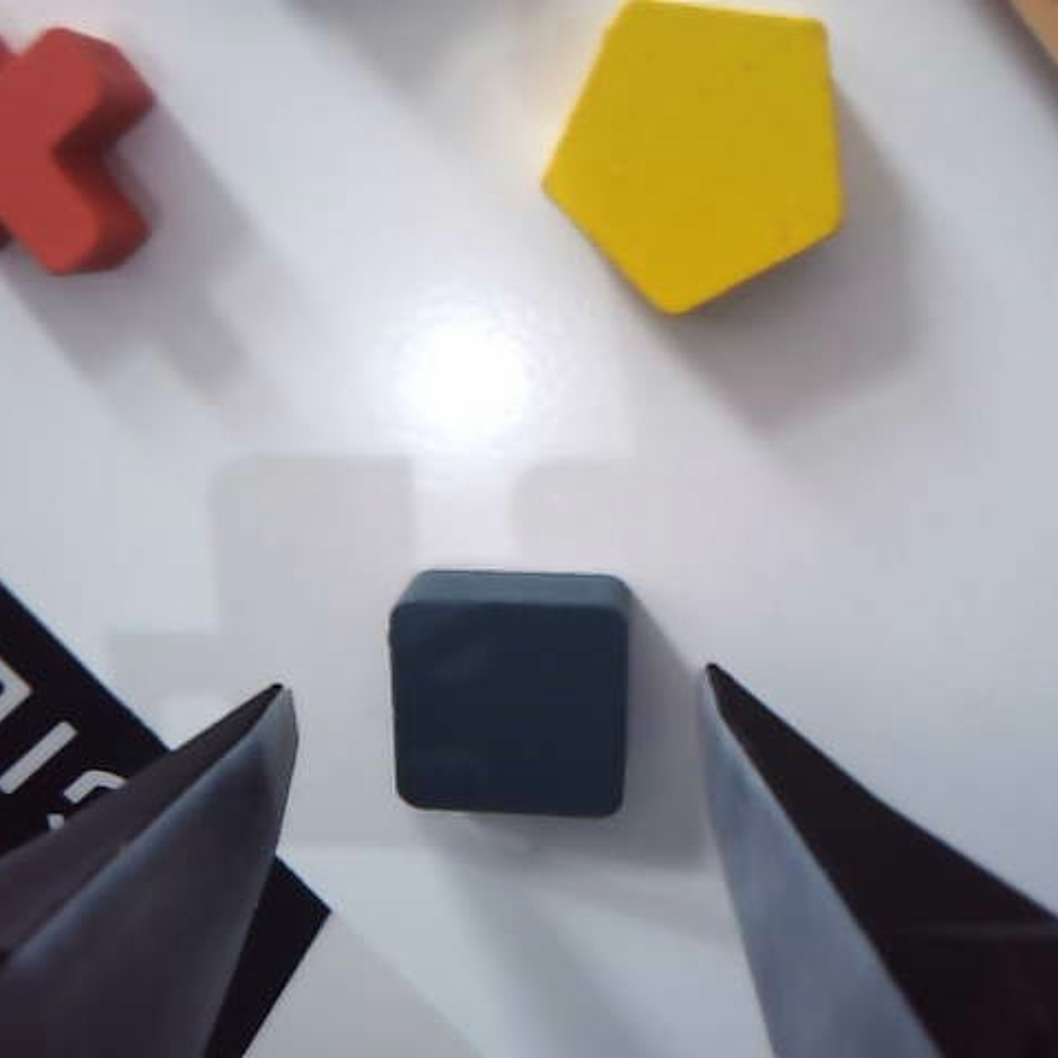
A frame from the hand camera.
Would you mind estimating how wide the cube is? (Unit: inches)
Around 1.3 in across.

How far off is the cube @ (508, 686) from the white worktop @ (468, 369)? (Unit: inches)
It comes to 1.7 in.

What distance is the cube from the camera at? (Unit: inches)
5.3 in or so.

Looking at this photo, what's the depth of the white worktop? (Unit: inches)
5.4 in or so.

